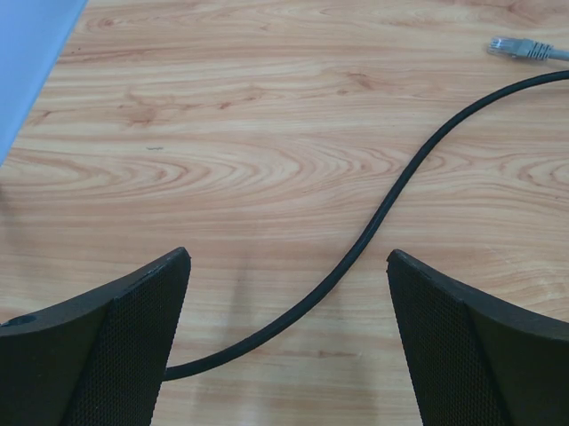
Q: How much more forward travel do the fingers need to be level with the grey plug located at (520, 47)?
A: Still 19.8 cm.
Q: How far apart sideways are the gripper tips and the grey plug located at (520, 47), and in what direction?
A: From here, 18.3 cm right.
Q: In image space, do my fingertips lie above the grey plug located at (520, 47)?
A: No.
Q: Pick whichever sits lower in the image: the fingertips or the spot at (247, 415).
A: The spot at (247, 415) is lower in the image.
